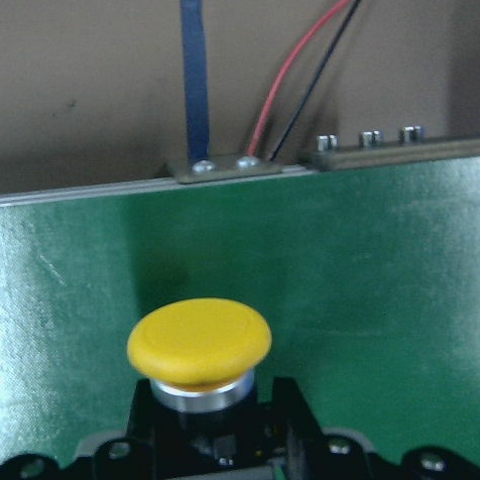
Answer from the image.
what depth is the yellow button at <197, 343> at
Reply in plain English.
Roughly 13.8 cm from the viewpoint.

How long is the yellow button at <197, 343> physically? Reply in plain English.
4.3 cm end to end.

